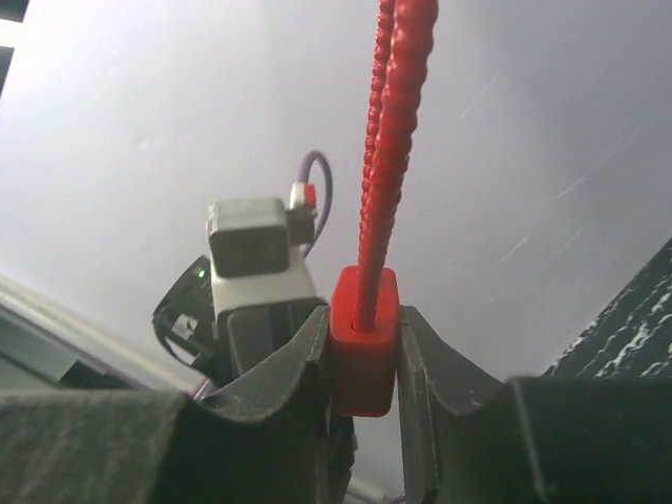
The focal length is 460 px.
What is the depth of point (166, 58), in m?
0.65
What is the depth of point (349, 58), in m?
0.63
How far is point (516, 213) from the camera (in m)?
0.68
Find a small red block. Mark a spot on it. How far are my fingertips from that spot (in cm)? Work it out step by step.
Where the fingertips would meet: pixel (367, 315), depth ≈ 14.9 cm
Small red block: pixel (361, 351), depth ≈ 11.7 cm
Ahead = object depth − fingertip depth = 11.7 − 14.9 = -3.2 cm
Right of the fingertips ≈ -0.1 cm
Down from the fingertips ≈ 0.5 cm
Total distance = √(ahead² + right² + down²) = √((-3.2)² + (-0.1)² + 0.5²) = 3.2 cm
